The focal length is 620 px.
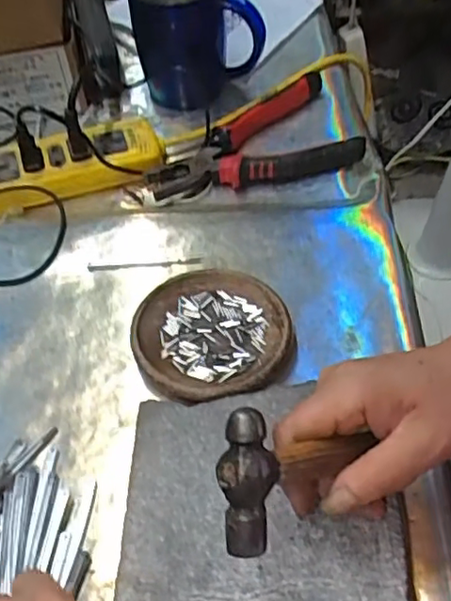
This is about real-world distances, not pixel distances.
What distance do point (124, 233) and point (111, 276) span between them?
0.149ft

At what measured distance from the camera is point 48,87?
644mm

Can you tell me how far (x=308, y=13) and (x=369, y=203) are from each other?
0.29 metres

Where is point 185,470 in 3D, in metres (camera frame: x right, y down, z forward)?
(-0.023, 0.098, 0.347)

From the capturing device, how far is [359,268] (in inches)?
20.04

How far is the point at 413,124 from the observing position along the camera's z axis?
1.35 metres

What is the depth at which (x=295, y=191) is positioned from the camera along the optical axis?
0.59m

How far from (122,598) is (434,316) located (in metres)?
0.90

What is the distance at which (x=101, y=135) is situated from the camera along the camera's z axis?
1.953 ft

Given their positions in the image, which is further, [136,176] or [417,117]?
[417,117]

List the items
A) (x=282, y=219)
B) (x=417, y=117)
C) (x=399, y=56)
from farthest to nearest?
1. (x=399, y=56)
2. (x=417, y=117)
3. (x=282, y=219)

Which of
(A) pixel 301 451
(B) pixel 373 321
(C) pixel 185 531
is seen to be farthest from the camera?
(B) pixel 373 321

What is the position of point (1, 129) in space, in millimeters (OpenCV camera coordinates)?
(-222, -165, 651)

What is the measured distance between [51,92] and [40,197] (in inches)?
5.31

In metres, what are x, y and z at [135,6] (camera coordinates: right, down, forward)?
(-0.081, -0.255, 0.604)

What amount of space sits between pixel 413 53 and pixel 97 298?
1.26 meters

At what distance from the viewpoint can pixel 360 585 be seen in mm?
303

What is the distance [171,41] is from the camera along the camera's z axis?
61.1cm

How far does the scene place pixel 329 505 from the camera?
29.6 centimetres

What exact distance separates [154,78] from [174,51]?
0.04m

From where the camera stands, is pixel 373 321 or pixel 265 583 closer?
pixel 265 583

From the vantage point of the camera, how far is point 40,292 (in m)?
0.51

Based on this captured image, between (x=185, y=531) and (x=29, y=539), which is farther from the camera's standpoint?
(x=29, y=539)
